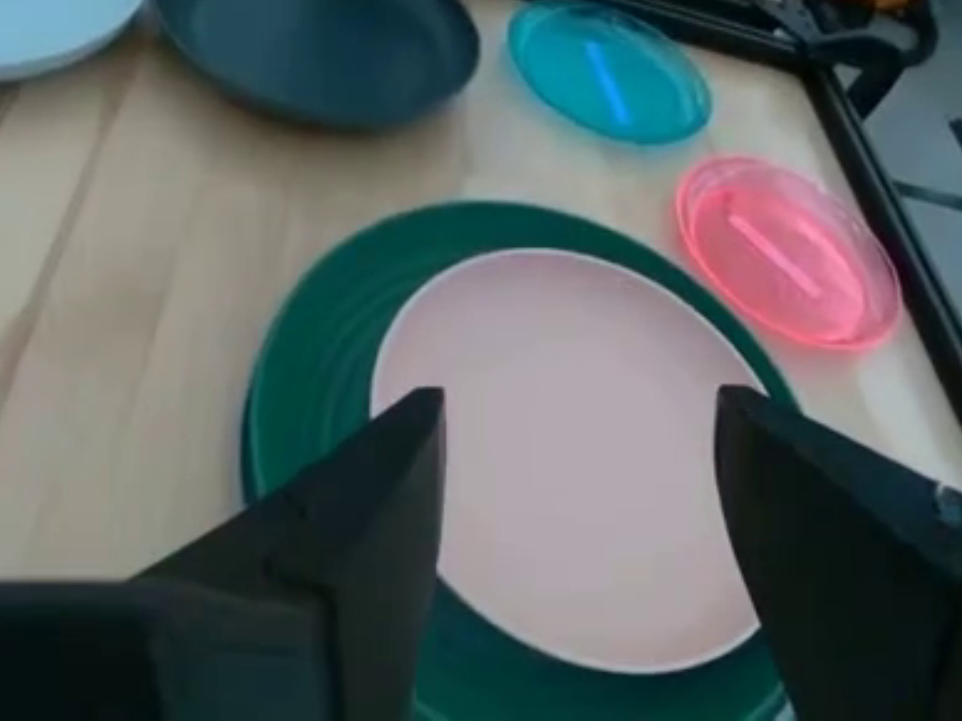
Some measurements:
Which is it for the green plate near column 487, row 680 to reach the black plate near column 316, row 23: farther from the camera, or closer to it?
Farther
Looking at the picture, would you say the green plate near column 487, row 680 is left or right of the black plate near column 316, row 23?
Right
Across the image, toward the black plate near column 316, row 23, which way does the salmon-pink plate near column 581, row 365 need to go? Left or right?
Left
